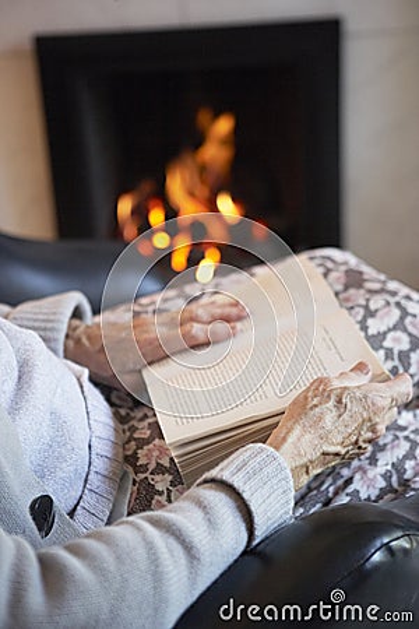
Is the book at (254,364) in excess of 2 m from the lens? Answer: no
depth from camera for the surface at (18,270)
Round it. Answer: 1.6 m
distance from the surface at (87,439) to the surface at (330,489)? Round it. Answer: 0.2 m
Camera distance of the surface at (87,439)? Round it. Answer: 1.2 m
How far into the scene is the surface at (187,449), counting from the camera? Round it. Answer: 1.2 m
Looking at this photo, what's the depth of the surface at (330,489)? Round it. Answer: 1.2 m
